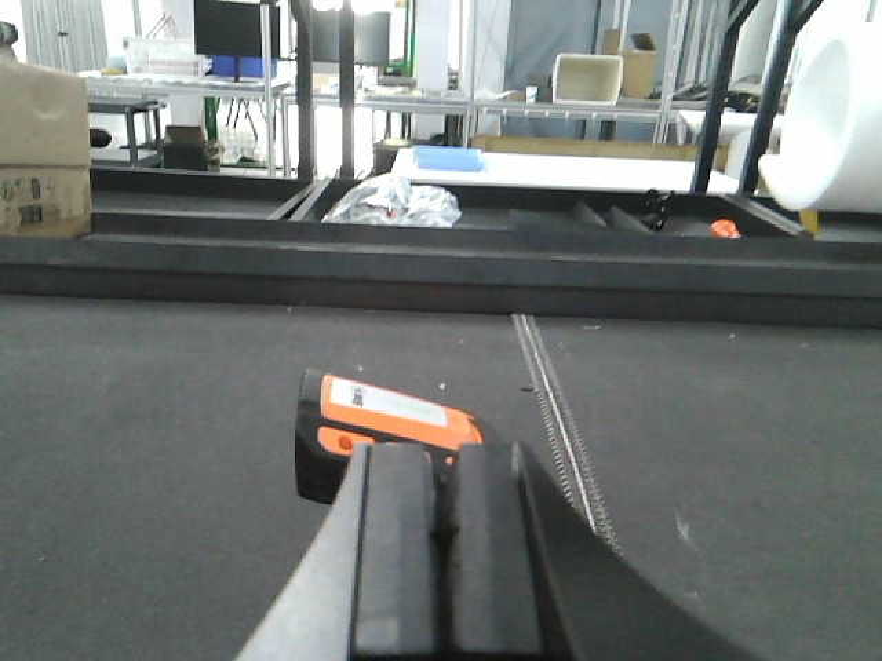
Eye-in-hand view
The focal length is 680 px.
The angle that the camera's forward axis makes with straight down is 66 degrees.
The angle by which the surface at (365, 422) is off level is 28 degrees.
